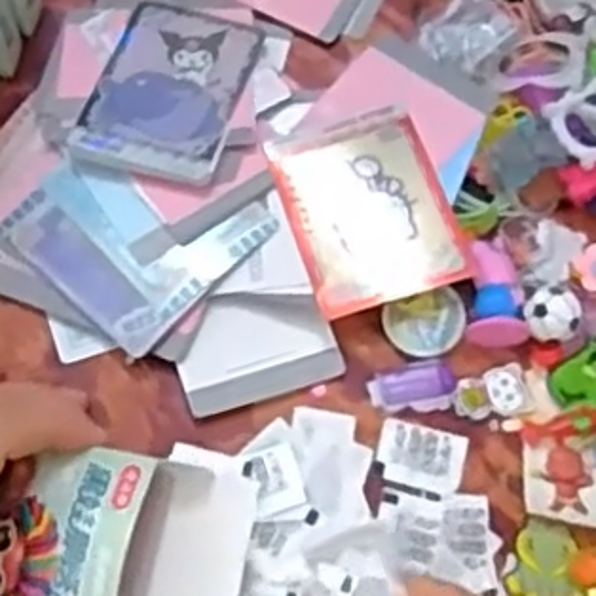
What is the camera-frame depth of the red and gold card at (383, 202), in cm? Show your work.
Edges: (338, 124), (401, 299)
True span across the line of sight ≈ 7.6 cm
Apparent span = √((401 − 338)² + (299 − 124)²) = 186 px
Focal length ≈ 1100 px
Distance = focal length × true span / apparent span = 1100 × 7.6 / 186 = 44.9 cm
